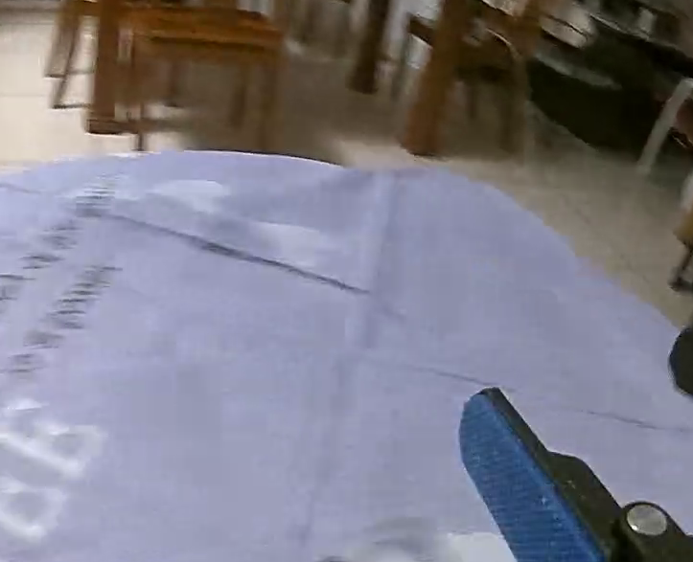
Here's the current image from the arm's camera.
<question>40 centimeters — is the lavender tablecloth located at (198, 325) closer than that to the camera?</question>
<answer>yes</answer>
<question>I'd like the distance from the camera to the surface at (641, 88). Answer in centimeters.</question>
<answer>303.2 centimeters</answer>
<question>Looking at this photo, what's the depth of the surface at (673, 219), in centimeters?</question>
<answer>263.7 centimeters</answer>
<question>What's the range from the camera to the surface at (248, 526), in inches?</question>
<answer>7.4 inches</answer>
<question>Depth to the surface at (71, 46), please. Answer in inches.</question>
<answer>78.5 inches</answer>
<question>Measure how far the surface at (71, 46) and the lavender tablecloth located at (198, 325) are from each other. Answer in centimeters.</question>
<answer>220.4 centimeters</answer>
